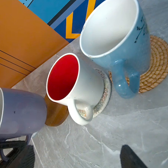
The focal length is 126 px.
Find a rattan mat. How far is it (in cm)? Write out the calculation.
Position in the image: (158, 62)
Endpoints: (151, 89), (163, 40)
Size in the image = sqrt((163 - 151)^2 + (89 - 40)^2) = 50 px
True size ≈ 8.1 cm
Distance from the camera = focal length * true size / size in the image = 126 * 8.1 / 50 = 20.4 cm
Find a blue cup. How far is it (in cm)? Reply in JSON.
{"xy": [117, 35], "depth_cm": 20.4}
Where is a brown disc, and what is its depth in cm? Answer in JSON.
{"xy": [56, 115], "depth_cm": 31.0}
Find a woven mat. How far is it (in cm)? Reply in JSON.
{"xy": [102, 99], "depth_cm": 24.6}
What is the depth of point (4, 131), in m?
0.208
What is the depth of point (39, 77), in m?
0.459
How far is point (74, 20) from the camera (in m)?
0.373
